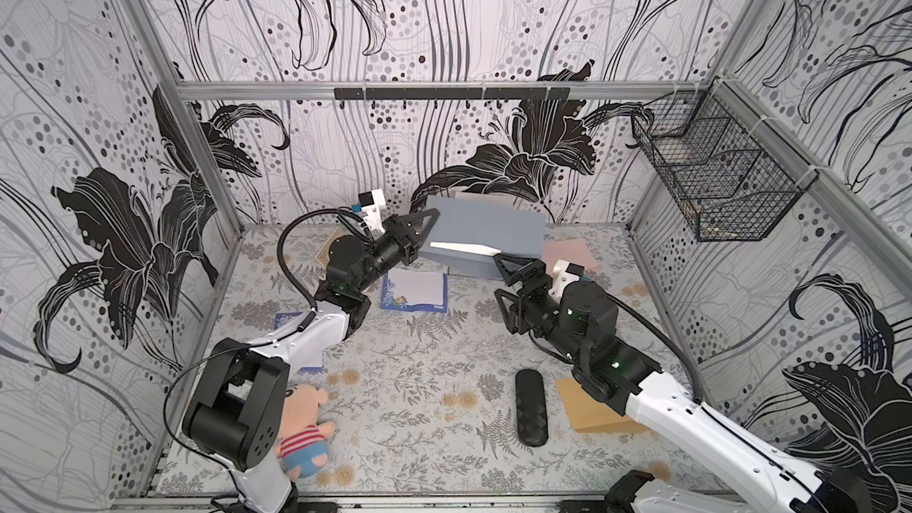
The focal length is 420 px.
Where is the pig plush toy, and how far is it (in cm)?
(301, 449), 78.1 cm
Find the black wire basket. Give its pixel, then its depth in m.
(718, 159), 0.912 m
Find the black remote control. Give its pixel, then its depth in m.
(529, 382), 0.907 m
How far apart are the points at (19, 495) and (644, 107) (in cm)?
136.3
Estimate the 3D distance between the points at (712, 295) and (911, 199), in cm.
41.6
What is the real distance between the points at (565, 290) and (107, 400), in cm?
82.1
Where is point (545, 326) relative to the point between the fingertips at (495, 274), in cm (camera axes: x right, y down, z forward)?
5.2, 7.5, -11.4
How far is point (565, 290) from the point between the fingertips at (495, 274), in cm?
18.6
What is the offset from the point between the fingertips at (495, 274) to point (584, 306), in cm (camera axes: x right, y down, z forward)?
7.7, 3.7, -19.8
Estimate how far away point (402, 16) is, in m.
0.840
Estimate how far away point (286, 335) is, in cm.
54.9
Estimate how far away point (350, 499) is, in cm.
79.0
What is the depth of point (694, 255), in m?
1.025
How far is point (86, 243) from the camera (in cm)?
70.1
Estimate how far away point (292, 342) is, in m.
0.540
